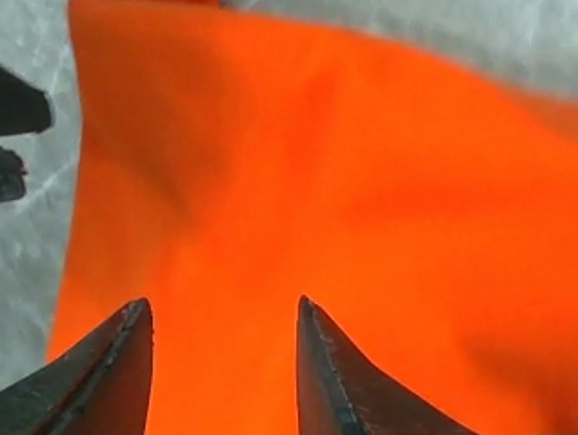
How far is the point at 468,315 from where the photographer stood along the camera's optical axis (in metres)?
0.190

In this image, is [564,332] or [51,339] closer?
[564,332]

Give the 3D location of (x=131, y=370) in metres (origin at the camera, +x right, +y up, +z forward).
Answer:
(-0.028, -0.027, 0.124)

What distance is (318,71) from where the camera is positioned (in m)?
0.208

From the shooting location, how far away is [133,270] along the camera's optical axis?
0.923 ft

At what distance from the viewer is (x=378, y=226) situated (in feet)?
0.674

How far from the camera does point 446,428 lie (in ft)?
0.275

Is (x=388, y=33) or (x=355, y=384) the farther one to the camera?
(x=388, y=33)

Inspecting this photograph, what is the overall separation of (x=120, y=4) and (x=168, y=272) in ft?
0.323

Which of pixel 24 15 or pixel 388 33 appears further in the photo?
pixel 24 15

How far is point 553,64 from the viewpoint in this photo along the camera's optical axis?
201 mm

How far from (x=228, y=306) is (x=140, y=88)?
0.084 m

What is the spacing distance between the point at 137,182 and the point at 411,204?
0.399 ft

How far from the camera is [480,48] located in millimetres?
215

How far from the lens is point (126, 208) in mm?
282

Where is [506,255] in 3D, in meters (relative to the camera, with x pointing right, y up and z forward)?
(0.055, -0.010, 0.184)

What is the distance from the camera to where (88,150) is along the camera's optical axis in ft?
0.950

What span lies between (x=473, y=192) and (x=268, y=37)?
3.07 inches

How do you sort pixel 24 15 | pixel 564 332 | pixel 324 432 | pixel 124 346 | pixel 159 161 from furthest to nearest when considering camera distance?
pixel 24 15 > pixel 159 161 > pixel 564 332 > pixel 124 346 > pixel 324 432

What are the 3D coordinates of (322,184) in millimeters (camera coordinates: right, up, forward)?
(10, 10, 214)

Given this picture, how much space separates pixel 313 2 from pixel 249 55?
0.155ft

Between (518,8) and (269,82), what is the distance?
0.243 ft

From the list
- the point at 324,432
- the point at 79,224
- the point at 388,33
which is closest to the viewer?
the point at 324,432
